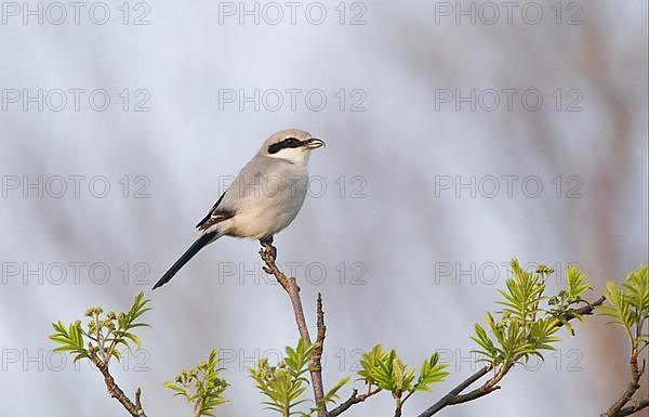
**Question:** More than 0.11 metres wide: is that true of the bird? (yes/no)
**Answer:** no

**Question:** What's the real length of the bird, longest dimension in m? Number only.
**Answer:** 0.22

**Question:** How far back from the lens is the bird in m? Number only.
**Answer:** 1.43

